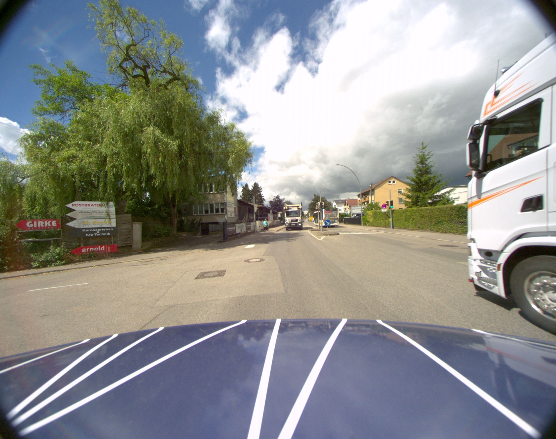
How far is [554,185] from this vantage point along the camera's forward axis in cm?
228

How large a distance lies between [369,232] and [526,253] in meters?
19.0

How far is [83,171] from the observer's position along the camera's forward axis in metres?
10.7

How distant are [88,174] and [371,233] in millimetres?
22011

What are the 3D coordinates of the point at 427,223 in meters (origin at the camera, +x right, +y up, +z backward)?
(12.06, -0.19, -15.87)

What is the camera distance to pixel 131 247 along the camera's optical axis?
11705 mm

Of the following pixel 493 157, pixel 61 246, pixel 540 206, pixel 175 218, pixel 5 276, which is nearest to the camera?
pixel 540 206

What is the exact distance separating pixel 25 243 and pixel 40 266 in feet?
4.60

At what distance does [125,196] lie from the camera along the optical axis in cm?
1159

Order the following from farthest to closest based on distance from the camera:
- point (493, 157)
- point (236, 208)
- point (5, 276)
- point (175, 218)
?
point (236, 208) > point (175, 218) > point (5, 276) > point (493, 157)

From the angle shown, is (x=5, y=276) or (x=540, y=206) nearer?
(x=540, y=206)

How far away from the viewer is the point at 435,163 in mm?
20540

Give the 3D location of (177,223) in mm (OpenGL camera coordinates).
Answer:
(-14082, -180, -27028)

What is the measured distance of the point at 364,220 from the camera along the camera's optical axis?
95.8 ft

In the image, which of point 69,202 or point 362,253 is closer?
point 362,253

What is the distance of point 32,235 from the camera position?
9.53 m

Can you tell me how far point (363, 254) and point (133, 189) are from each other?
12451mm

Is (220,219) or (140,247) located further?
(220,219)

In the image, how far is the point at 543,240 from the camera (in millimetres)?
2395

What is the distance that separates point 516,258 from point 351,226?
3360 cm

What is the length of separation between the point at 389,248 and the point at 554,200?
335 inches

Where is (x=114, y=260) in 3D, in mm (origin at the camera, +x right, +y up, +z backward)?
(-8802, -2064, -10420)

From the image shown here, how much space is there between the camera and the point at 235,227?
1652cm
